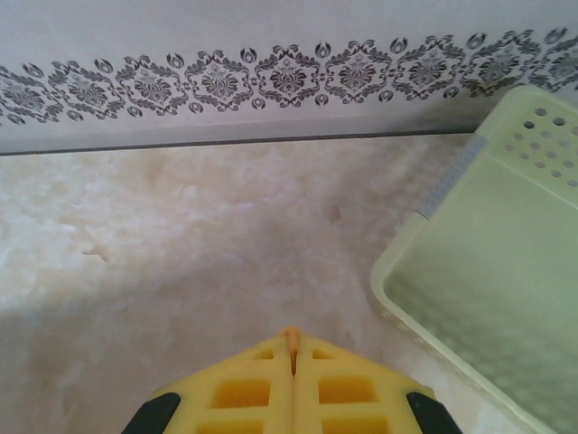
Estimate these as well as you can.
Query: am i right that the spot at <88, 166> is further from camera than the spot at <233, 387>
Reply YES or NO.
Result: YES.
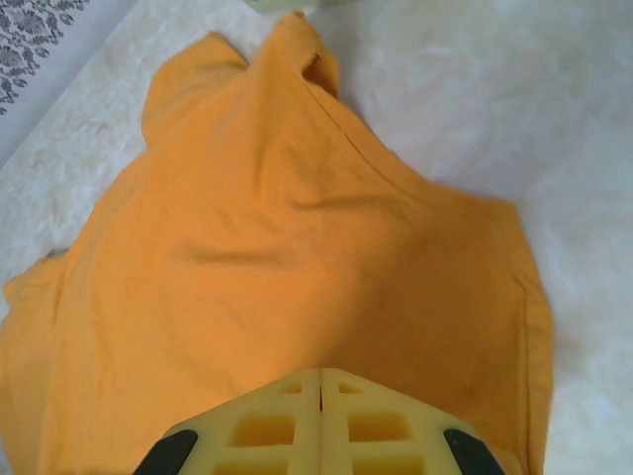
Query: am i right that the spot at <564, 242> is further from camera than the spot at <130, 53>
Reply YES or NO.
Result: NO.
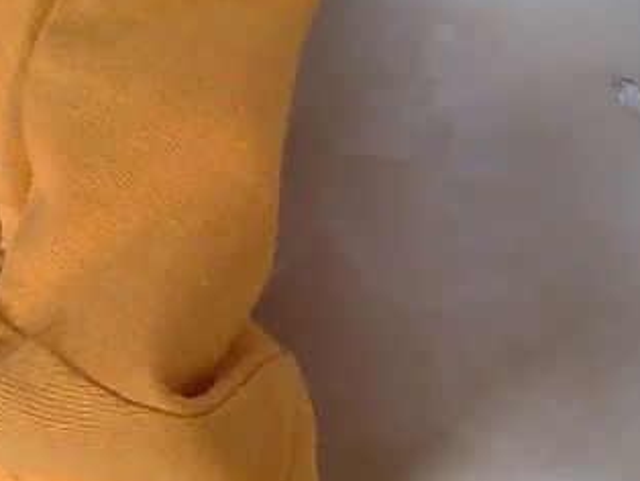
Query: am i right that the spot at <327, 225> is further from camera than the spot at <153, 312>
Reply YES or NO.
Result: YES.
